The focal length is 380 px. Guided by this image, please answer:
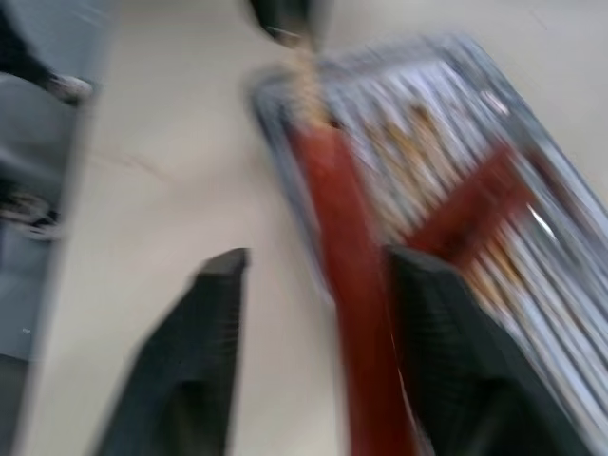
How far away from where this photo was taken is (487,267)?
0.168 metres

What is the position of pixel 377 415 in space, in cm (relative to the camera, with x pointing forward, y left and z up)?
(8.0, -1.7, -4.0)

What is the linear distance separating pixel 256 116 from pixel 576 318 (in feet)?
0.576

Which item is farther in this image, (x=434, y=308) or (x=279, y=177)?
(x=279, y=177)

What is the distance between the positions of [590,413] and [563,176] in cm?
10.8

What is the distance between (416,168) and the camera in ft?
0.629

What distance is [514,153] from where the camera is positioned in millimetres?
185

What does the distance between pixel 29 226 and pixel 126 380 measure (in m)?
1.067

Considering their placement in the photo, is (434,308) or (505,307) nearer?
(434,308)

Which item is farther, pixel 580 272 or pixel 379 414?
pixel 580 272

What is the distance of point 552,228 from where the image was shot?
0.177 m

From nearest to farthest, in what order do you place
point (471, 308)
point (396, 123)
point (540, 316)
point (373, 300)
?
1. point (471, 308)
2. point (373, 300)
3. point (540, 316)
4. point (396, 123)

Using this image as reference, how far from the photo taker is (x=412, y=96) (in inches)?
8.08

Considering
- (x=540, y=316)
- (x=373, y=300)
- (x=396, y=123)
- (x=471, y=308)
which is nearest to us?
(x=471, y=308)

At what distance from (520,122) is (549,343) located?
0.114 m

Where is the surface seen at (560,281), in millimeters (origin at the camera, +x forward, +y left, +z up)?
(169, -119, -25)

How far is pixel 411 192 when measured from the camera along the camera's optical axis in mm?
187

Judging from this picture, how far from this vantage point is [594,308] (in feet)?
0.541

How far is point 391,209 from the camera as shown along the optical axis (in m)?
0.183

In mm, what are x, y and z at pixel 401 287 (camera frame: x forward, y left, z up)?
(81, -22, -13)

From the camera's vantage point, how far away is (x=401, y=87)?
206 mm

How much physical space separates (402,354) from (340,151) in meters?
0.060
